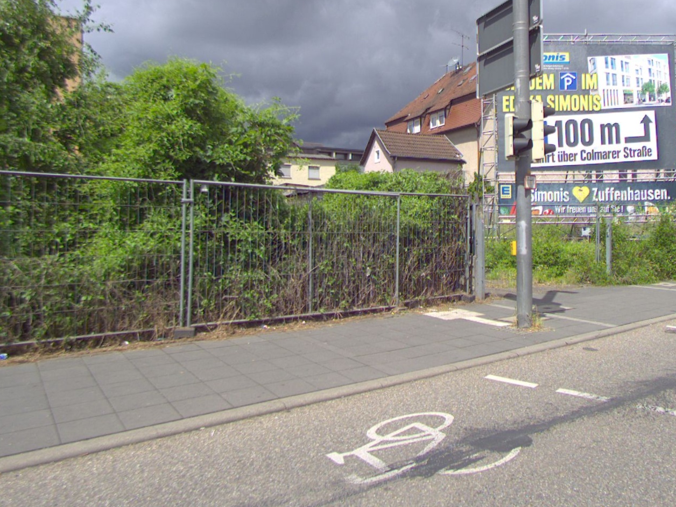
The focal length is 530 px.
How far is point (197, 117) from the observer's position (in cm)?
808

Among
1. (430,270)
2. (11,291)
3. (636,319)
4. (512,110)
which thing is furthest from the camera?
(430,270)

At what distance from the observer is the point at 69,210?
811 centimetres

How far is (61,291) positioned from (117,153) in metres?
2.77

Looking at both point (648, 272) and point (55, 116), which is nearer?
point (55, 116)

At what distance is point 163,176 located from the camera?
7.35 metres

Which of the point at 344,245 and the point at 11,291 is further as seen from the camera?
the point at 344,245

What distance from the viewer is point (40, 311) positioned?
21.0 feet

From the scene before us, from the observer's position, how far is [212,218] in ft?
25.8

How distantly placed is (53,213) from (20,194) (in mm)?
1624

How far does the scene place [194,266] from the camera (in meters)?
7.42

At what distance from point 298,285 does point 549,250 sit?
28.9ft

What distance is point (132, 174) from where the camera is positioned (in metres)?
7.58

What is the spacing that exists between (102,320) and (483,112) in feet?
45.1

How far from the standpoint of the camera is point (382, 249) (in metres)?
8.90

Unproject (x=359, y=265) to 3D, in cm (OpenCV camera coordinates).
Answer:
(36, 18, 860)

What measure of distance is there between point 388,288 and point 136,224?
396 centimetres

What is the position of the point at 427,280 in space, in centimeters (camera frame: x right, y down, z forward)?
(160, 47, 950)

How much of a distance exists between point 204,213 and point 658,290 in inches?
374

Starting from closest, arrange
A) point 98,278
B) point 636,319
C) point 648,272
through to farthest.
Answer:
point 98,278, point 636,319, point 648,272

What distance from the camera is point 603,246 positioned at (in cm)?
1319

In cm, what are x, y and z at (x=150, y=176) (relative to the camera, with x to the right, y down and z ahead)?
(-254, -102, 751)
